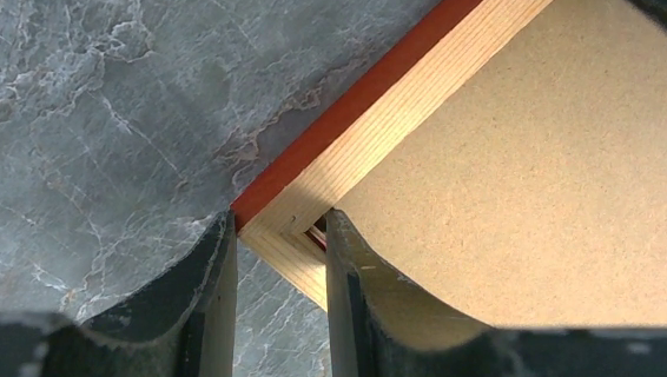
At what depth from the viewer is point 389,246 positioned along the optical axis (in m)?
0.17

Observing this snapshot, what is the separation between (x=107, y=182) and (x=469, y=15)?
108 mm

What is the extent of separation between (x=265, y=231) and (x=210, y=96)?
1.59 inches

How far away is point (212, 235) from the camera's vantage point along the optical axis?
0.12 m

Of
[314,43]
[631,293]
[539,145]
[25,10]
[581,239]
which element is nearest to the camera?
[25,10]

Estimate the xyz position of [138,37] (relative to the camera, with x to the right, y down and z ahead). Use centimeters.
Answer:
(-5.1, -3.9, 12.7)

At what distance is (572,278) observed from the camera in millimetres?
200

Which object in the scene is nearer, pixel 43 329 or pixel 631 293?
pixel 43 329

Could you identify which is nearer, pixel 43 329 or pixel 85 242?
pixel 43 329

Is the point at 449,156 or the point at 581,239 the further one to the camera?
the point at 581,239

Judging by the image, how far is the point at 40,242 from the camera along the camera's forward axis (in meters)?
0.14

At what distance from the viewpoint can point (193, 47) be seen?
13.2 cm

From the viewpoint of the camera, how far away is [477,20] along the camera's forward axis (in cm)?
13.2

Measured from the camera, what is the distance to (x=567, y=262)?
0.642 feet

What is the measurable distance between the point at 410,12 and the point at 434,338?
0.10 meters

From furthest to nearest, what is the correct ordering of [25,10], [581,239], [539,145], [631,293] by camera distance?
[631,293] → [581,239] → [539,145] → [25,10]

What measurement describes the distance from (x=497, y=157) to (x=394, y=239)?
42 mm

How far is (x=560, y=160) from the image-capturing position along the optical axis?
173 millimetres

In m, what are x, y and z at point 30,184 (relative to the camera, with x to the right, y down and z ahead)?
(-0.084, -0.001, 0.134)

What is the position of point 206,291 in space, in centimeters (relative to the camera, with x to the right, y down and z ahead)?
(-2.2, 1.8, 8.7)

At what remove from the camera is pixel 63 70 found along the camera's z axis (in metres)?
0.12

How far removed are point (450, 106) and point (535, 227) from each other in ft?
0.20

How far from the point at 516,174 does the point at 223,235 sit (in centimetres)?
10.0
